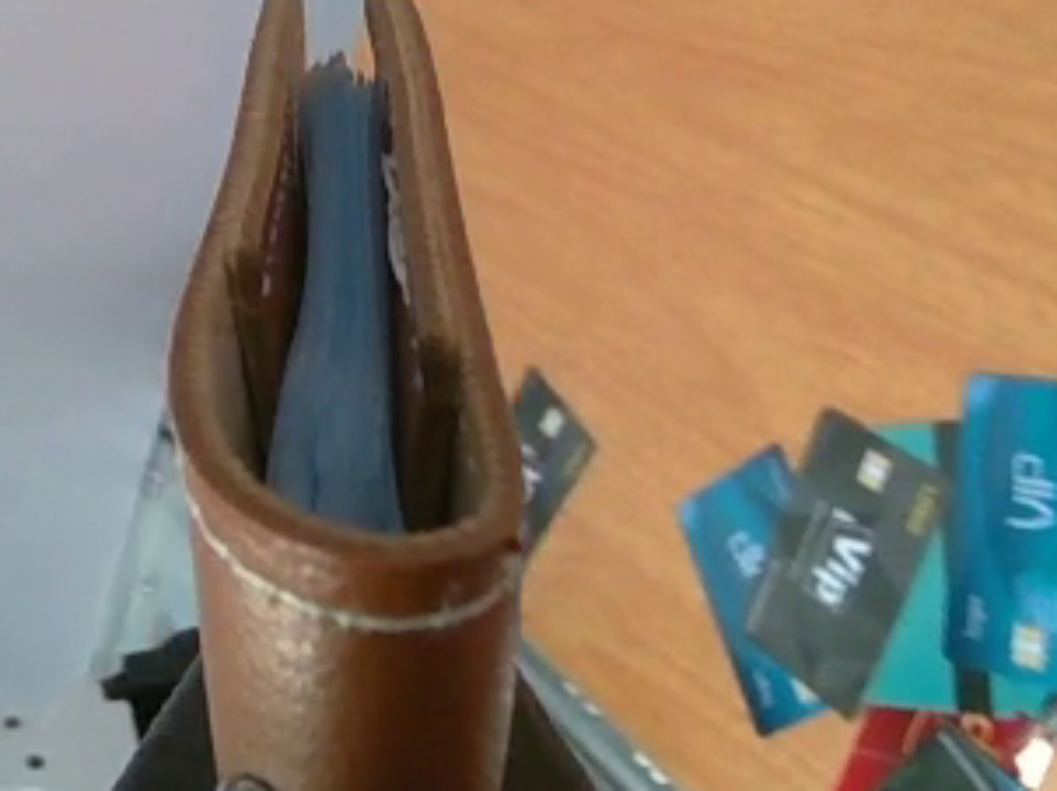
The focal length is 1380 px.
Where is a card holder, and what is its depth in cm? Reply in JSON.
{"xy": [358, 638], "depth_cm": 4.7}
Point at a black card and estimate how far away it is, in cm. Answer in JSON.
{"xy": [862, 516], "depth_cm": 43.9}
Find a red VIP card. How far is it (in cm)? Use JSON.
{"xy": [894, 733], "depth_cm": 41.9}
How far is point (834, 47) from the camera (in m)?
0.473
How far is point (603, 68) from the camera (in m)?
0.570
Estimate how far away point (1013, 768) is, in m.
0.387
